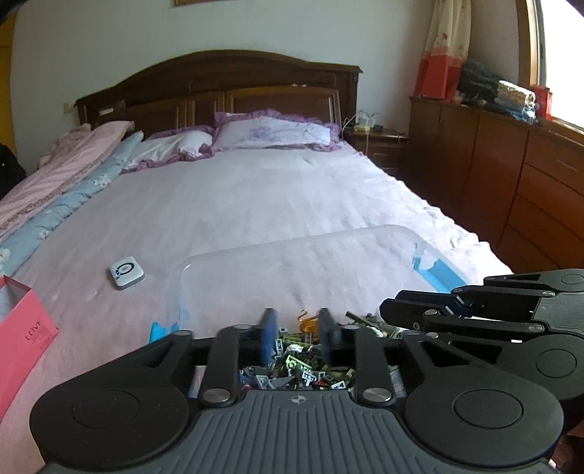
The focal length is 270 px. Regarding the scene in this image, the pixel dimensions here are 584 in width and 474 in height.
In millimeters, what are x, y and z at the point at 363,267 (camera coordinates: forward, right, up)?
(498, 120, -31)

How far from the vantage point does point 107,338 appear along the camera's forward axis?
324 millimetres

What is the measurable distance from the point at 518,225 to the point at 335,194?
1.014 m

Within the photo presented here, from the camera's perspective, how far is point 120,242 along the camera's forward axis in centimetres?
57.2

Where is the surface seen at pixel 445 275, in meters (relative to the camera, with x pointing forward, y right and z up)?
(0.278, 0.166, -0.028)

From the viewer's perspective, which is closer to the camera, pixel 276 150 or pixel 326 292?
pixel 326 292

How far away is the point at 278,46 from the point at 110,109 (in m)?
1.291

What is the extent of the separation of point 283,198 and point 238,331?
0.714m

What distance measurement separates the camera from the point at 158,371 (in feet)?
0.213

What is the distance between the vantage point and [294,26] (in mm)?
1408

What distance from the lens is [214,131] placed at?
1531 mm

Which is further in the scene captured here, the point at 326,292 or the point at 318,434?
the point at 326,292

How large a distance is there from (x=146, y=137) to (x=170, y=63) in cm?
55.3

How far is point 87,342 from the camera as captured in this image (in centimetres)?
30.9

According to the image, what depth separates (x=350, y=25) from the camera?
4.721ft

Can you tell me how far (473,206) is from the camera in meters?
1.356

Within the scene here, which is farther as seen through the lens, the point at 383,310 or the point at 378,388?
the point at 383,310

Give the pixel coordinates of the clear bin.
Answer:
(365, 252)
